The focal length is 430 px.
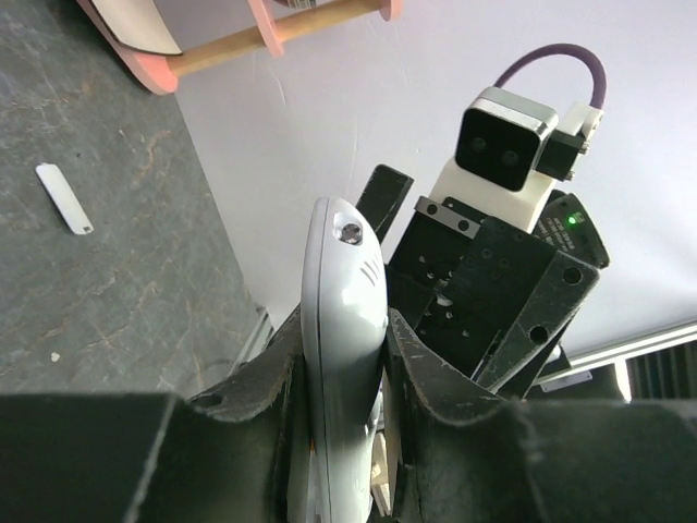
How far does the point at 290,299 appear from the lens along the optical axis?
829 millimetres

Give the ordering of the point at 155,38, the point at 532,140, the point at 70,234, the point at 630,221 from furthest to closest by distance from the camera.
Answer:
the point at 630,221 → the point at 155,38 → the point at 70,234 → the point at 532,140

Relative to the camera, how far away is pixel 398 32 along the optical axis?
2.323 feet

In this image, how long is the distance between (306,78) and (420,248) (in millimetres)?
576

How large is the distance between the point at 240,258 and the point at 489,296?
2.096 ft

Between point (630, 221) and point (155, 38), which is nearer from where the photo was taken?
point (155, 38)

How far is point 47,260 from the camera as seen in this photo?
0.314 metres

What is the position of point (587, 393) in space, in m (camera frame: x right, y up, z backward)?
(0.534, -0.302, -0.972)

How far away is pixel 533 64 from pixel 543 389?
0.710m

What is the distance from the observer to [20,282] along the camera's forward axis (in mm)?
285

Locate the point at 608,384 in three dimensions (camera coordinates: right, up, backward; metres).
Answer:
(0.575, -0.276, -0.961)

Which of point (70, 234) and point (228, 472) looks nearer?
point (228, 472)

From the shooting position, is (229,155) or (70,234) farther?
(229,155)

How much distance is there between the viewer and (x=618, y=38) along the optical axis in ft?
2.329

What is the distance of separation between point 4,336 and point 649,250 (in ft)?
3.182

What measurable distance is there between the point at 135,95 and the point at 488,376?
560 mm

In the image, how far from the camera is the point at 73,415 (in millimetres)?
33

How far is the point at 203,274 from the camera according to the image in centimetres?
58.9

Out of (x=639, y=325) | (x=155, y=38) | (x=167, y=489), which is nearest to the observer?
(x=167, y=489)

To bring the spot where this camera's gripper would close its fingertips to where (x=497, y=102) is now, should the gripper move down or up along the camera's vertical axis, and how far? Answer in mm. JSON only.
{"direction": "up", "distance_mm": 100}

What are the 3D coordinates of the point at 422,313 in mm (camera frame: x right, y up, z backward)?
(36, -28, -233)

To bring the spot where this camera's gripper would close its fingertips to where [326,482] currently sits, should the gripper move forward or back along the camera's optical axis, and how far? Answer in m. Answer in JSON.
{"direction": "back", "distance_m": 0.034}

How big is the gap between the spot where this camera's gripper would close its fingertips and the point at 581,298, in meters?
0.113

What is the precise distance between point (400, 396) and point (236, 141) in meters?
0.728

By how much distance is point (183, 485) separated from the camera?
0.141ft

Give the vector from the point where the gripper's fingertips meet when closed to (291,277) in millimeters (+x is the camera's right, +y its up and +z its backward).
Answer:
(-119, -9, -664)

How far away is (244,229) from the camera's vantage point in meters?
0.779
